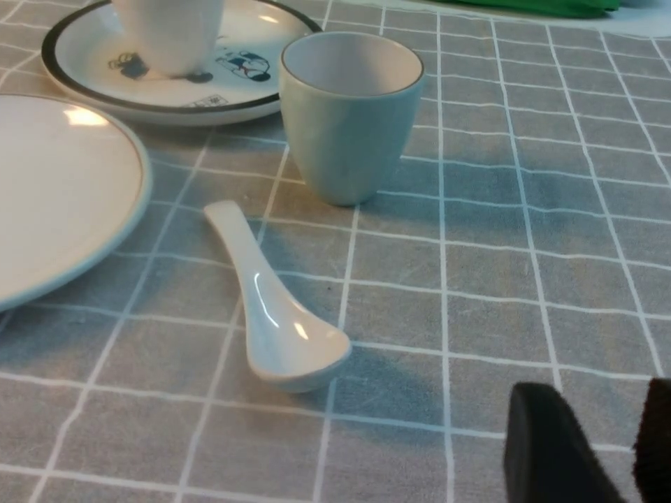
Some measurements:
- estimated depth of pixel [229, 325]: 0.286 m.
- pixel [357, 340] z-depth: 0.283 m.
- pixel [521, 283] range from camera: 0.316 m.
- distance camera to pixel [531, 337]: 0.289 m.
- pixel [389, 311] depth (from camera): 0.297 m.
